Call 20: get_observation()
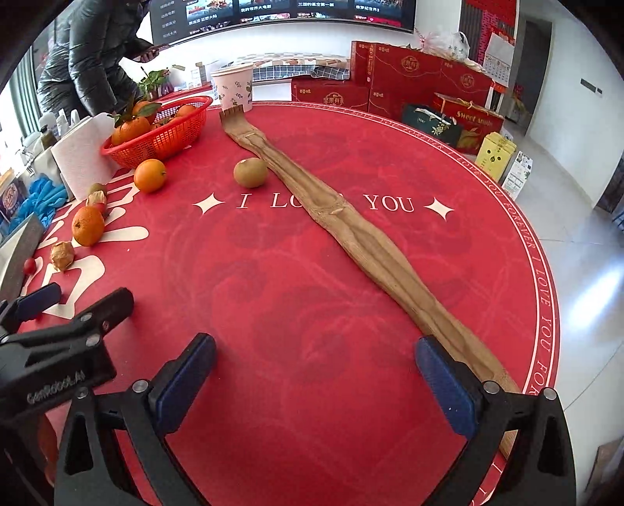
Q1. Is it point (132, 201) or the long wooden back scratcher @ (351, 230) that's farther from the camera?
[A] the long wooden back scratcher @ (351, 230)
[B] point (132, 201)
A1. [B]

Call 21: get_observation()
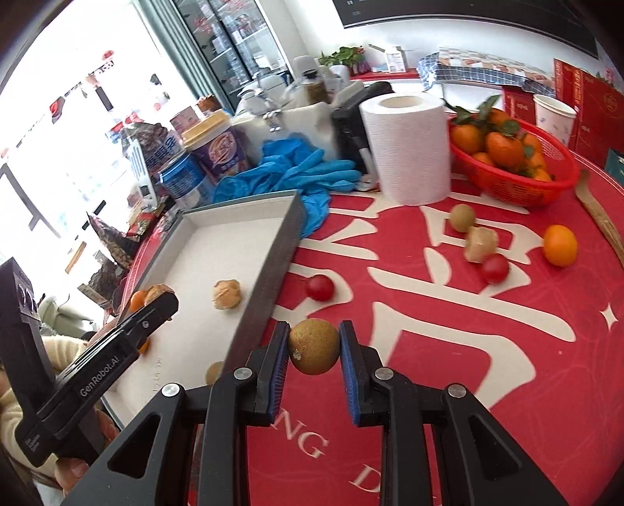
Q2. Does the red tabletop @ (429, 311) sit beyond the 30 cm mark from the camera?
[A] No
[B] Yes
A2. [A]

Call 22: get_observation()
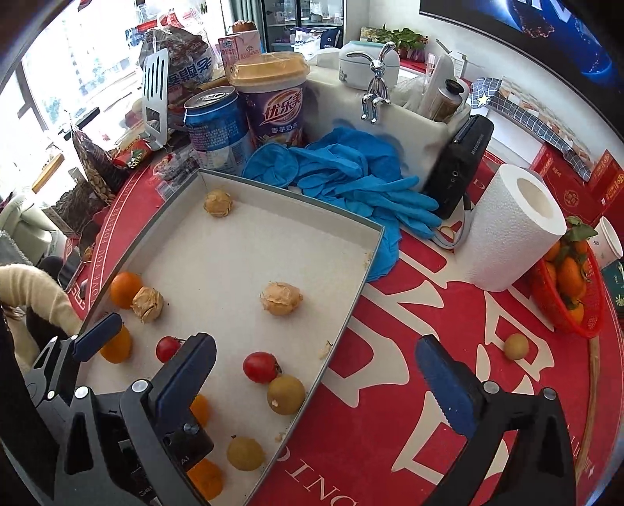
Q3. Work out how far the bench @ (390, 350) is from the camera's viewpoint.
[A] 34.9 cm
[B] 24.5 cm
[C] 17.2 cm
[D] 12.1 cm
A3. [C]

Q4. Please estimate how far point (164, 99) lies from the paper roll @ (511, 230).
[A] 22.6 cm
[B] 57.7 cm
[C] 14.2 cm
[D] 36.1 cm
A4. [D]

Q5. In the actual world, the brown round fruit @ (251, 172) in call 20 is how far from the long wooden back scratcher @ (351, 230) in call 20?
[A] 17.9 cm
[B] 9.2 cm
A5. [B]

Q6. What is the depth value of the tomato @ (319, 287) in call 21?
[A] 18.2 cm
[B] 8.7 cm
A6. [A]

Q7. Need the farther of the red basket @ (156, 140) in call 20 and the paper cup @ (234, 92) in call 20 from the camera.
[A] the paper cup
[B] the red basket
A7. [A]

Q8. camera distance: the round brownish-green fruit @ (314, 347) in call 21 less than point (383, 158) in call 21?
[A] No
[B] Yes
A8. [B]

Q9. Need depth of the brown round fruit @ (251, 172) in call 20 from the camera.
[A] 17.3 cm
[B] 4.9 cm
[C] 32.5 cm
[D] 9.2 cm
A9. [A]

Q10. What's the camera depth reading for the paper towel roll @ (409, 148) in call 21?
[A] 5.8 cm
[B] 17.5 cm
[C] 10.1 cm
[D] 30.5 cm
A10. [B]

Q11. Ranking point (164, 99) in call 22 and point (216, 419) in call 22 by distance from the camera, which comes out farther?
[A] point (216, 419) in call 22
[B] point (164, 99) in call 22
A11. [B]

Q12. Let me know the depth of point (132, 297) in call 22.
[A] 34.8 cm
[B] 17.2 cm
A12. [B]

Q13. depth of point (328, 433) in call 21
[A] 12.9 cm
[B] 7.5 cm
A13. [A]

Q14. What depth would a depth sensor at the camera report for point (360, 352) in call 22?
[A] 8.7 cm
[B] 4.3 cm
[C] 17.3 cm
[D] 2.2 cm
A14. [C]

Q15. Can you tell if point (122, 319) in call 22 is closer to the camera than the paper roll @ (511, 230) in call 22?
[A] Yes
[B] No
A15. [B]

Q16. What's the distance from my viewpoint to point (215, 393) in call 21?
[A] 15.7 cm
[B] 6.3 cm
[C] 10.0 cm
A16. [B]

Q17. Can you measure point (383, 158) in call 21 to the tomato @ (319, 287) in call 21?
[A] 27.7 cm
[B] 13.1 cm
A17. [B]

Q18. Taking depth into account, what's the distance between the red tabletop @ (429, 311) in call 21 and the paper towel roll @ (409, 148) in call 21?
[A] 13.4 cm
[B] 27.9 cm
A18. [A]

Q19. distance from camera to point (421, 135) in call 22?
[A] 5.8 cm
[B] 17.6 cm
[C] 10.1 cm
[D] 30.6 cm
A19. [B]

